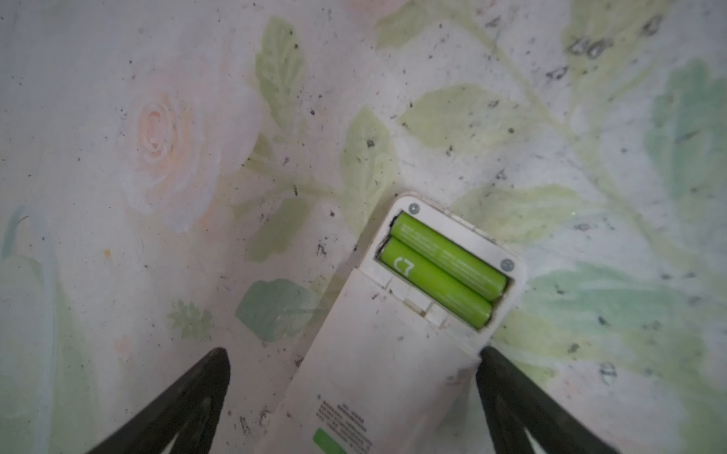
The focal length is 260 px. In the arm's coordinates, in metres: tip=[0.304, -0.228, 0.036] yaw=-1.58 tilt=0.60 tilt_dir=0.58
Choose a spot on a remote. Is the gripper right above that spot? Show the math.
Remote: at (378, 373)
Going straight down, the gripper lands at: (358, 356)
Offset right in the picture ≈ 0.008 m
Offset up in the picture ≈ -0.006 m
Picture right, in the arm's axes = (cos(yaw), sin(yaw)) = (cos(-1.58), sin(-1.58)) = (-0.009, -1.000)
Picture up, in the arm's axes = (-sin(yaw), cos(yaw)) = (1.000, -0.009)
Move = offset right × picture right + offset up × picture up = 0.008 × (-0.009, -1.000) + (-0.006) × (1.000, -0.009) = (-0.006, -0.008) m
Target = tip + move = (0.304, -0.228) + (-0.006, -0.008) = (0.298, -0.236) m
Length of the move = √((-0.006)² + (-0.008)²) = 0.010 m
Lined up (within 0.02 m)? 0.010 < 0.02, so yes
